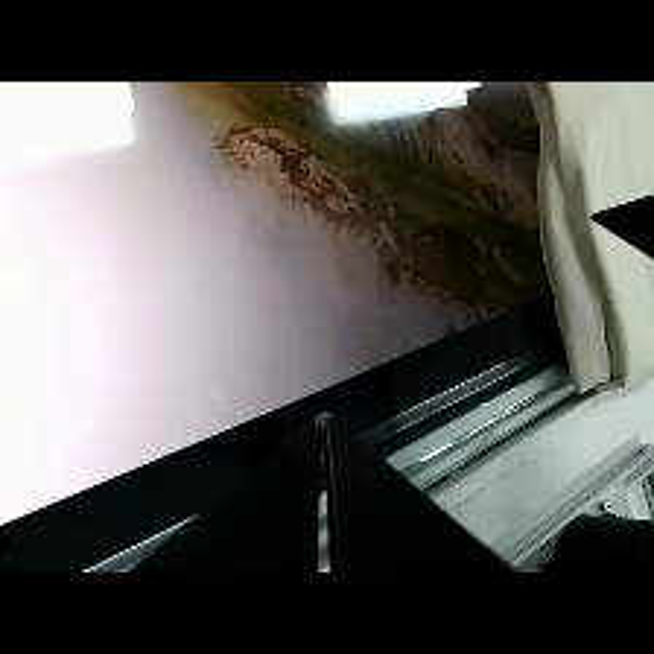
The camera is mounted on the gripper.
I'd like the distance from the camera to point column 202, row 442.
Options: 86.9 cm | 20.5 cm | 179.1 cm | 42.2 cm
42.2 cm
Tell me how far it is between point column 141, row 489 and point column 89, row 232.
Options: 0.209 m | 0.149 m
0.149 m
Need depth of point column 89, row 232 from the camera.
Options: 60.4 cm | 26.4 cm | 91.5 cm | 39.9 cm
39.9 cm
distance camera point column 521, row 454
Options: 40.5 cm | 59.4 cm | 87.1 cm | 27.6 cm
59.4 cm
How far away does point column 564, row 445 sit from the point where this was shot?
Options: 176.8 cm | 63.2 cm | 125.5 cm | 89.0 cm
63.2 cm
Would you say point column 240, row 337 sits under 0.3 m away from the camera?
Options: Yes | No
No
